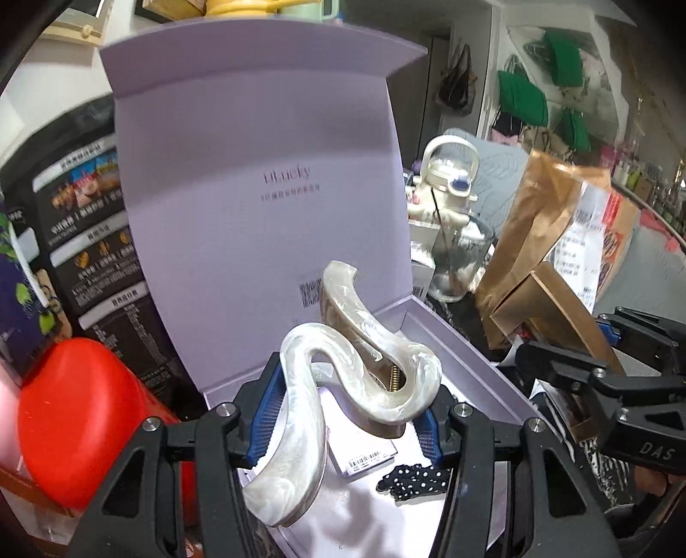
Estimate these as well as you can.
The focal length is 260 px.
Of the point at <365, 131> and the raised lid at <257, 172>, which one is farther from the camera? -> The point at <365, 131>
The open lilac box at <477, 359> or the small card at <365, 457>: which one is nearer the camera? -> The small card
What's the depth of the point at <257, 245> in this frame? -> 6.6 inches
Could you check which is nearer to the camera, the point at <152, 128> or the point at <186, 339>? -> The point at <152, 128>
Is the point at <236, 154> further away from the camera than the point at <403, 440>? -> No
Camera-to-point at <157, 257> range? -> 5.3 inches
